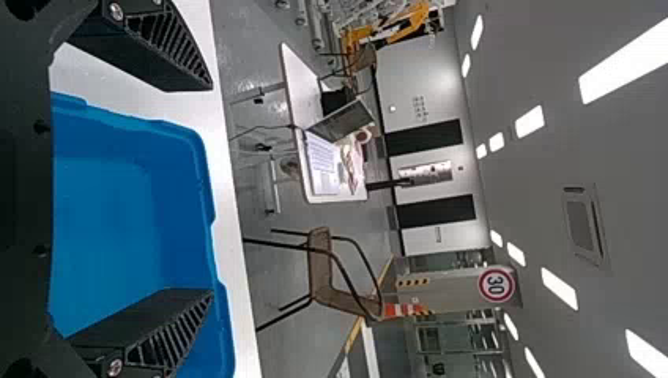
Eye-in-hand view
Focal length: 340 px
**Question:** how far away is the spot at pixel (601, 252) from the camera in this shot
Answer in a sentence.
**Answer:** The spot at pixel (601, 252) lies at roughly 346 cm from the camera.

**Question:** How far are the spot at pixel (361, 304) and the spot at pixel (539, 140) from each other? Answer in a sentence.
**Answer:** The distance of the spot at pixel (361, 304) from the spot at pixel (539, 140) is about 422 cm.

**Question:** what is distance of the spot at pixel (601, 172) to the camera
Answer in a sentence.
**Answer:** From where the picture was taken, the spot at pixel (601, 172) is about 327 cm away.

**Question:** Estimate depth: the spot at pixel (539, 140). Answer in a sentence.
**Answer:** The z-distance from the camera to the spot at pixel (539, 140) is 478 cm.

